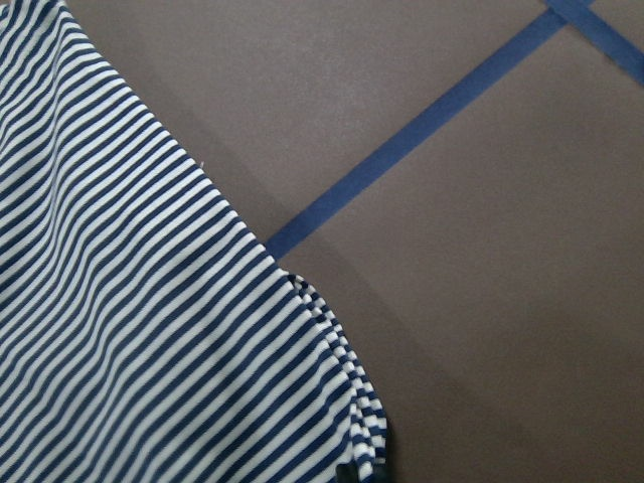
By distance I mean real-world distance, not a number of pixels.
Q1. Work out how far the spot at pixel x=520, y=246 is from the spot at pixel x=30, y=168.
A1. 22 cm

Q2. Work out how far the spot at pixel x=180, y=385 is from the spot at pixel x=279, y=384.
A2. 4 cm

Q3. Work out how far the spot at pixel x=185, y=401 is from the spot at pixel x=428, y=385.
A3. 9 cm

Q4. From the camera, how far is the spot at pixel x=30, y=168?
A4. 21 cm

Q5. Please report the distance between the lens and the spot at pixel x=520, y=246.
A5. 18 cm

Q6. Which is more close to camera, the spot at pixel x=180, y=385 or the spot at pixel x=99, y=199?
A6. The spot at pixel x=180, y=385

Q7. At what distance from the camera does the spot at pixel x=428, y=385 appear?
A7. 17 cm

Q8. Less than 8 cm between the lens and the spot at pixel x=185, y=401? (yes/no)
A8. No

